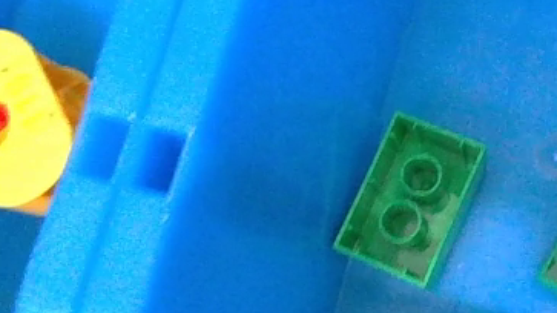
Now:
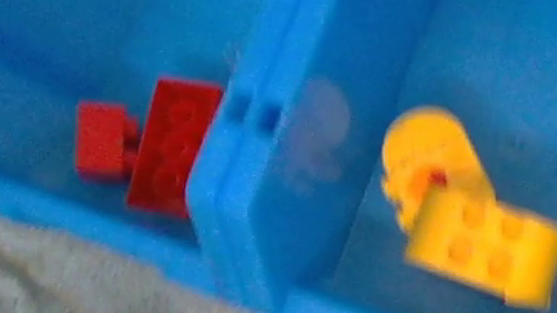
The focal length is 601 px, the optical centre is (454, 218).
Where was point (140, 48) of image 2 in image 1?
out of view
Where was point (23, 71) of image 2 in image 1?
out of view
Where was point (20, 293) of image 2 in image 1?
out of view
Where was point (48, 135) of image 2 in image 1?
out of view
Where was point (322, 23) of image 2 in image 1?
out of view
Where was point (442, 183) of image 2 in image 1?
out of view
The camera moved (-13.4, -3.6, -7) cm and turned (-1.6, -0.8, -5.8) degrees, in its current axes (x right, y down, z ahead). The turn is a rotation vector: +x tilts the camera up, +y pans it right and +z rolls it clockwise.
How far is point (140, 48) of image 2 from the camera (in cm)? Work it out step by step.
Match in image 1: out of view, so can't triangulate
Estimated depth ≈ 31.6 cm
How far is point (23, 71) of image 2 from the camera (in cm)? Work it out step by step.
Match in image 1: out of view, so can't triangulate
Estimated depth ≈ 26.8 cm
